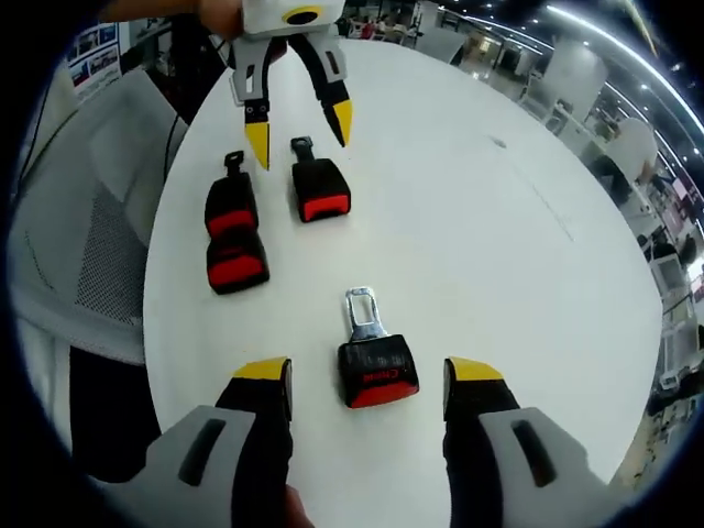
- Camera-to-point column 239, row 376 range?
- ~8.1 cm
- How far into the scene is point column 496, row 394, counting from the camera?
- ~6.7 cm
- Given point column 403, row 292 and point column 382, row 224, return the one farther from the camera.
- point column 382, row 224
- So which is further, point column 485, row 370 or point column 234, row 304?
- point column 234, row 304
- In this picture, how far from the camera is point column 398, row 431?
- ~13.8 cm
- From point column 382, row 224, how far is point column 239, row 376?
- ~19.9 cm
